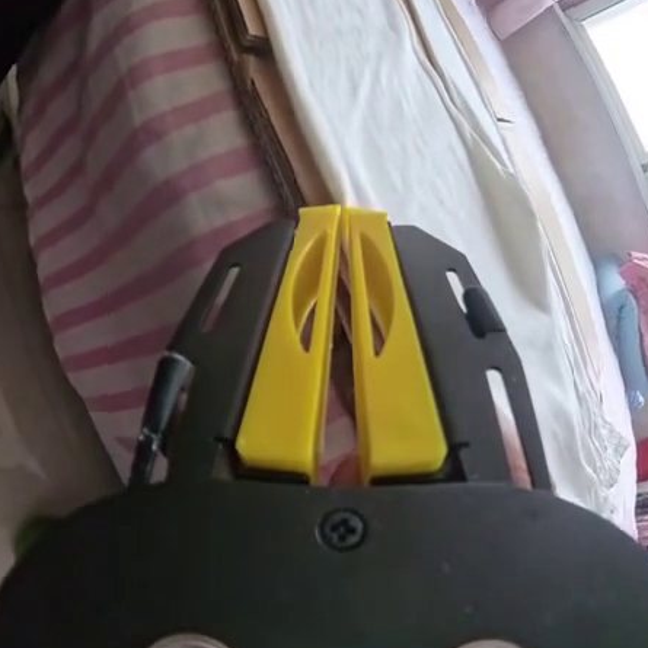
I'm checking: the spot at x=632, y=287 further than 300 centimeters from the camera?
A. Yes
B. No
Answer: B
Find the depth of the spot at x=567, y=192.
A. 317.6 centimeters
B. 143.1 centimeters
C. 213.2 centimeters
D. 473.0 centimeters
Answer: C
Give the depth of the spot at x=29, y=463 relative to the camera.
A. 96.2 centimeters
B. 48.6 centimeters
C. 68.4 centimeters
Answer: C
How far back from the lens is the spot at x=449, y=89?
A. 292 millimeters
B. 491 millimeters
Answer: B
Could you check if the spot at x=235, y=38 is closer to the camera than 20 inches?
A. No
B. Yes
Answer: B
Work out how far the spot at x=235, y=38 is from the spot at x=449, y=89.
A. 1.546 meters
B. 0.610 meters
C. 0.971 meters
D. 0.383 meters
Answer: D
